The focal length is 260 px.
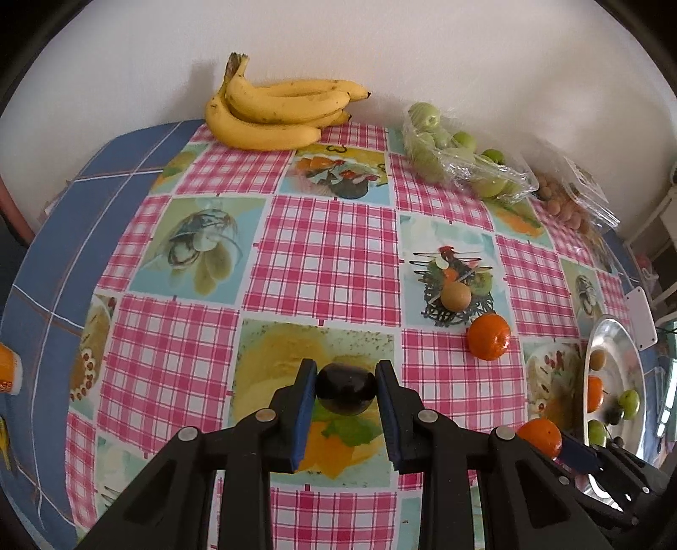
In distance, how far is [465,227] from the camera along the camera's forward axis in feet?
0.836

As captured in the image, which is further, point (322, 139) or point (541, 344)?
point (322, 139)

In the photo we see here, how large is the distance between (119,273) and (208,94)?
32.7 cm

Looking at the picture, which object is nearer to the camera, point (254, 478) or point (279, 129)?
point (254, 478)

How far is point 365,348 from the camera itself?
186 mm

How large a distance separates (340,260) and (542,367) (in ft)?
0.737

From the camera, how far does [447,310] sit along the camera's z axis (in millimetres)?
209

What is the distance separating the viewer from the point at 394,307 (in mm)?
204

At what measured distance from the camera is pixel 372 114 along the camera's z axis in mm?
327

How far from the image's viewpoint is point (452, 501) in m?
0.042

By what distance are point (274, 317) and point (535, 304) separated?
264mm

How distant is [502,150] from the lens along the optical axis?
0.993ft

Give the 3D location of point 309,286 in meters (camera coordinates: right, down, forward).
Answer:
(-0.026, -0.009, 0.203)

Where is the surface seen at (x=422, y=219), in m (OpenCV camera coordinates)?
(0.082, -0.080, 0.250)

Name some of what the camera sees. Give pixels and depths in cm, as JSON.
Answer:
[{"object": "small dark round fruit", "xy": [347, 391], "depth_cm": 10.5}]

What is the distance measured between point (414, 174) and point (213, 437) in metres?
0.328

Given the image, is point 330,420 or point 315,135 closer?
point 330,420

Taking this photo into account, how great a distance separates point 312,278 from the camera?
0.676ft
